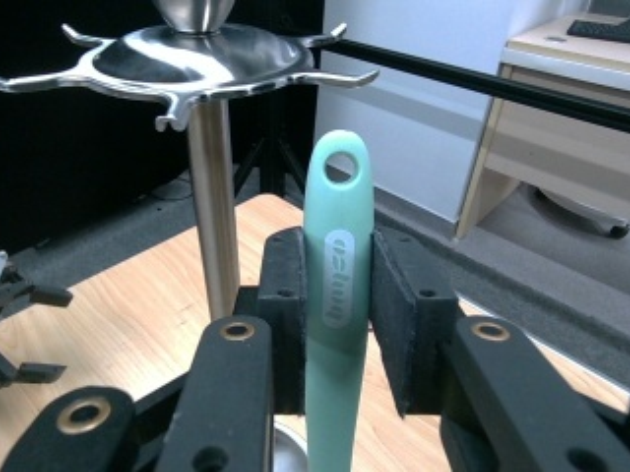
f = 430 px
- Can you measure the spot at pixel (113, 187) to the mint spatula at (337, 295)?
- Approximately 1.74 meters
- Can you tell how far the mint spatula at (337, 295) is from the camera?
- Approximately 0.11 meters
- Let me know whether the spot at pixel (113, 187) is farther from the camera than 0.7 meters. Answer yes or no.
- Yes
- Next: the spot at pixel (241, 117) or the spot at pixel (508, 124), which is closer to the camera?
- The spot at pixel (508, 124)
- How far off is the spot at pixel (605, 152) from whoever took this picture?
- Approximately 1.24 meters
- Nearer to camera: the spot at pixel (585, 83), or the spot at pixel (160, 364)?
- The spot at pixel (160, 364)
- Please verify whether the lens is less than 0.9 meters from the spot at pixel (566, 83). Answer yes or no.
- No
